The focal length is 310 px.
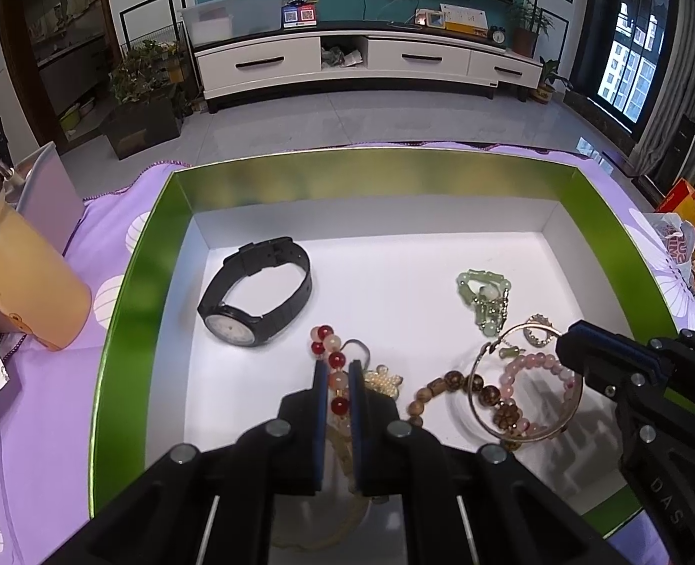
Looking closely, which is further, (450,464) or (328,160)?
(328,160)

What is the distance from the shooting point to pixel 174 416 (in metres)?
0.130

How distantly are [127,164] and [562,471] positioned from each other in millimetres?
1686

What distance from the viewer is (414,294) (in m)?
0.190

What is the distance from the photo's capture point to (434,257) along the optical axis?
0.208 metres

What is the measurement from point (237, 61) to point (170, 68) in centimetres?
40.6

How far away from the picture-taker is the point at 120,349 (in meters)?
0.098

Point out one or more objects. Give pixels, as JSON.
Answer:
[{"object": "pink bead bracelet", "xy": [530, 364]}, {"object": "red-and-peach bead bracelet", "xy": [333, 346]}]

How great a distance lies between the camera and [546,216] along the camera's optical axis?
8.27 inches

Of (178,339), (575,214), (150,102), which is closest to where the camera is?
(178,339)

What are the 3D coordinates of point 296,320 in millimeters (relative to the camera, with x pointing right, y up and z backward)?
(-30, -23, -179)

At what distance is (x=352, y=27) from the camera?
1.136m

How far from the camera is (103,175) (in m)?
1.090

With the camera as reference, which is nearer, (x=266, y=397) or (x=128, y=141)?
(x=266, y=397)

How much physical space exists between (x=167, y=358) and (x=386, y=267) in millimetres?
144

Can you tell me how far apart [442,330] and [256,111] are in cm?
153.0

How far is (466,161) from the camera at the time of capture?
6.61 inches

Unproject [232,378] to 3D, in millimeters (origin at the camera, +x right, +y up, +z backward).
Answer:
(-64, -54, -157)
